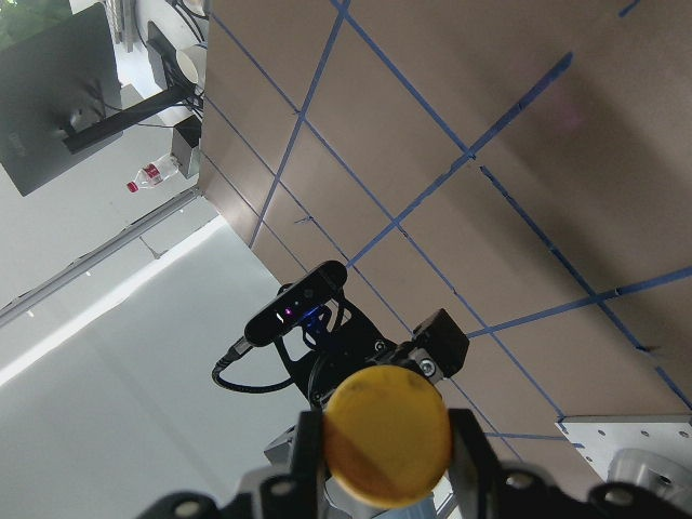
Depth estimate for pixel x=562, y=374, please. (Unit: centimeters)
Approx. 77.6 cm.
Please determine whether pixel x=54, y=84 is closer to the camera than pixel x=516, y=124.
Nope.
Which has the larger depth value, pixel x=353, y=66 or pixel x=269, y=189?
Pixel x=269, y=189.
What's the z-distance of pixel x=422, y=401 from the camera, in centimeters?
Approx. 14.9 cm.
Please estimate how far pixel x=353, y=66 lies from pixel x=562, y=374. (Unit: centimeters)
Approx. 55.4 cm.
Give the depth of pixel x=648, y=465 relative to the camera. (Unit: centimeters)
Approx. 70.4 cm.
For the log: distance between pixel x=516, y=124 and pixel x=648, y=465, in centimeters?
Approx. 52.1 cm.
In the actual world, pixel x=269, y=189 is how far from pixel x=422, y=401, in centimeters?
Approx. 101.9 cm.
